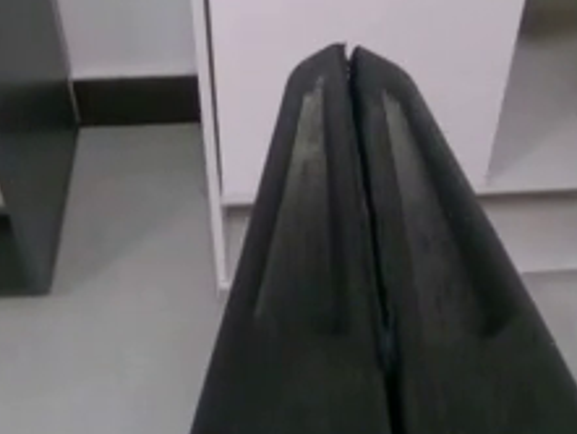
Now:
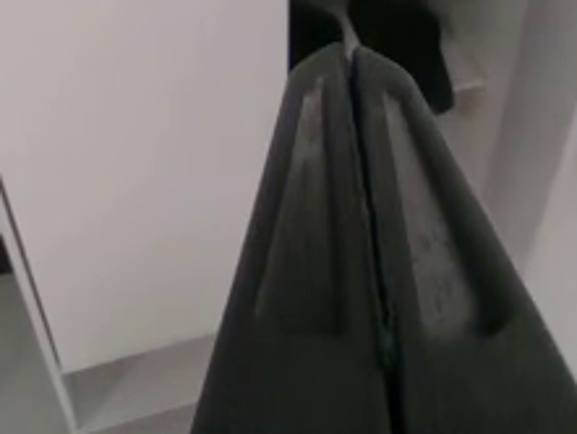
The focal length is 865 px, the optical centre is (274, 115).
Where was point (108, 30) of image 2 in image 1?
out of view
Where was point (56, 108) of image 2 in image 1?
out of view
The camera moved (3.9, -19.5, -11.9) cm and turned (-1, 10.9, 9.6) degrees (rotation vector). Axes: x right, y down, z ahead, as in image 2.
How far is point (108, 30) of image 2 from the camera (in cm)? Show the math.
Same point in image 1: out of view, so can't triangulate
Estimated depth ≈ 68.0 cm
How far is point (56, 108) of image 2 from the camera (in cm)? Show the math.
Same point in image 1: out of view, so can't triangulate
Estimated depth ≈ 71.5 cm
